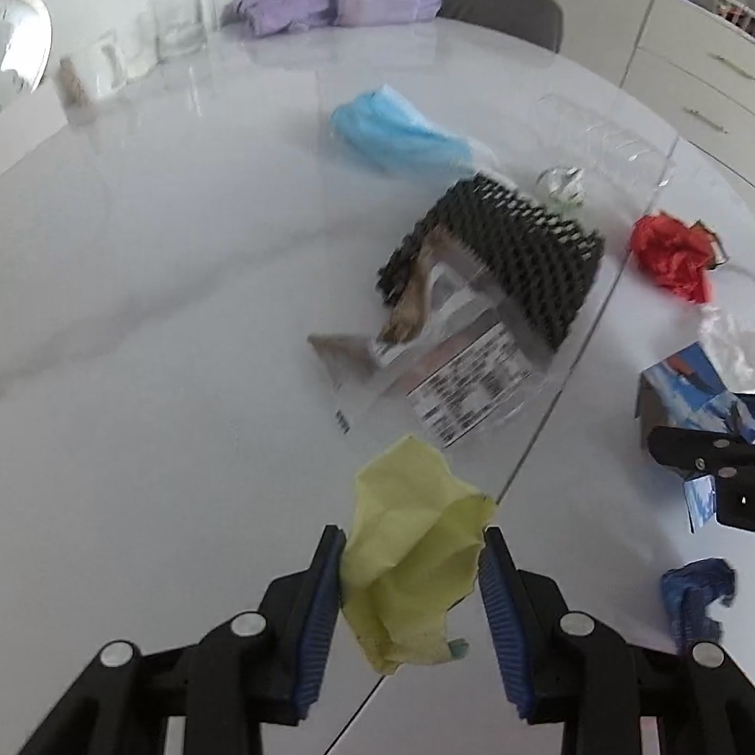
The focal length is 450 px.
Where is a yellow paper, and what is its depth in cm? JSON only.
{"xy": [411, 574], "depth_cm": 10.4}
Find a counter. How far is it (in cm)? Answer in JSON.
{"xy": [130, 329], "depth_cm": 21.9}
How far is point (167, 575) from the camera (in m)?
0.17
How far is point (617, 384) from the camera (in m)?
0.23
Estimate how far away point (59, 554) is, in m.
0.17
